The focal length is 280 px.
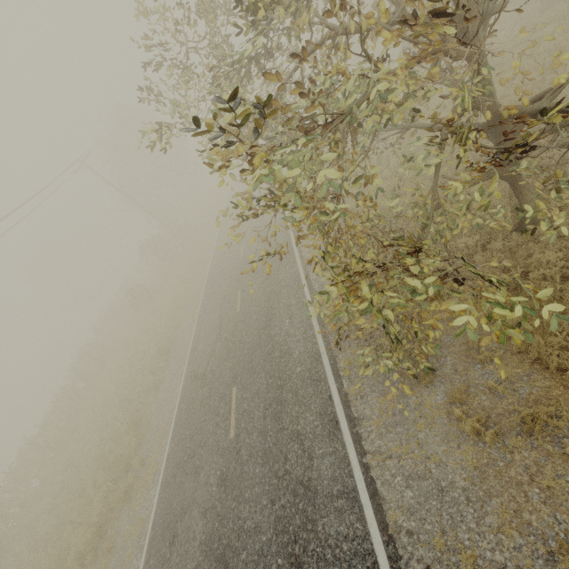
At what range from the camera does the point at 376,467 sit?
582 cm

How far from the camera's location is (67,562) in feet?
33.8

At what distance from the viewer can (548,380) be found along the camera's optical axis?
502cm

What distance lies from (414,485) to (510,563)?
1.48m

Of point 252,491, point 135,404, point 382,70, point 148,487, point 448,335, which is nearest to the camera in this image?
point 382,70

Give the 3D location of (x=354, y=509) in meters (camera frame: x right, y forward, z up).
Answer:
(1.34, 5.48, -4.34)

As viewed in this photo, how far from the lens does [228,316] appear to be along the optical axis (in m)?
13.7

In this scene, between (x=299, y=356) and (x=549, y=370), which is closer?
(x=549, y=370)

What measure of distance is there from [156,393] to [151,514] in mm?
6116

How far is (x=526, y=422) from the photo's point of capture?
14.9 ft

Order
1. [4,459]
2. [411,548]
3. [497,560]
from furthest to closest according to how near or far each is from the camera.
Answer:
[4,459]
[411,548]
[497,560]

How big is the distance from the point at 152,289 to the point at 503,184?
88.0 feet

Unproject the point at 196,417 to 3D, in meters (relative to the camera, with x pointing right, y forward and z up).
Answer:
(-3.28, 10.54, -4.92)

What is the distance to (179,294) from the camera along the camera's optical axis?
2267 centimetres

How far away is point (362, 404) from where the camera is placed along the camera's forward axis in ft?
22.5

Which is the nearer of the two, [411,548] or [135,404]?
[411,548]

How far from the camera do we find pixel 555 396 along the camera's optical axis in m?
4.82

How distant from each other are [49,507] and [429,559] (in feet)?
61.1

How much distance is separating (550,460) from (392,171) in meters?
11.2

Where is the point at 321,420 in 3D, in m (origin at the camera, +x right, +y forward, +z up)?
(0.92, 7.09, -3.40)

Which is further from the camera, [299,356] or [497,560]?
[299,356]

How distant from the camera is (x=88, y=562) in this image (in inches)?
383
